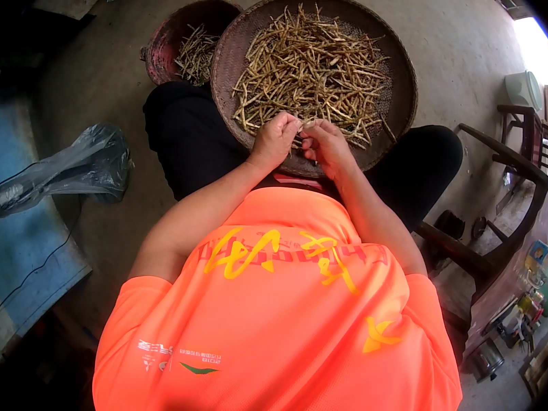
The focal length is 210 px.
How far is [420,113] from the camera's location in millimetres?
668

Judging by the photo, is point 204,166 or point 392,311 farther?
point 204,166

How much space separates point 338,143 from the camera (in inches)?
13.73

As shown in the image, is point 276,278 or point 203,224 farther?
point 203,224

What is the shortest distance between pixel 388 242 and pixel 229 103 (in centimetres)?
43.2

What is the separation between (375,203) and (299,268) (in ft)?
0.66

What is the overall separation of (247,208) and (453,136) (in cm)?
43.4

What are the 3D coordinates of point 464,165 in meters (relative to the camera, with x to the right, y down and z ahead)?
(0.944, -0.203, 0.701)

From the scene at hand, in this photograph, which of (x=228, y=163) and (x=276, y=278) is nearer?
(x=276, y=278)

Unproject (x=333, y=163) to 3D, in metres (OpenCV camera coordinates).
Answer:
(0.106, -0.075, 0.363)

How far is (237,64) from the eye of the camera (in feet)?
1.36

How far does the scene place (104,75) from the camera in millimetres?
621

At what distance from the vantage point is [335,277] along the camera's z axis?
200mm

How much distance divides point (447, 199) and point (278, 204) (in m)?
0.95

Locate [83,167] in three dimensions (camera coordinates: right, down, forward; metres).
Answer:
(-0.846, -0.176, 0.632)

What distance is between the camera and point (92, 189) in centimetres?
67.0

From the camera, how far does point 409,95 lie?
0.38m

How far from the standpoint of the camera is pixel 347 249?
23.7cm

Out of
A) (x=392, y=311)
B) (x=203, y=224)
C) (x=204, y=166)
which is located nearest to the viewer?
(x=392, y=311)

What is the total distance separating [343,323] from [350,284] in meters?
0.05

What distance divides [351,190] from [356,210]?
3.7 centimetres

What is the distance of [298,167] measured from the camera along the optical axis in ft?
1.51

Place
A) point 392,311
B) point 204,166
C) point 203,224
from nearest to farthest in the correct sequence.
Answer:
point 392,311 → point 203,224 → point 204,166
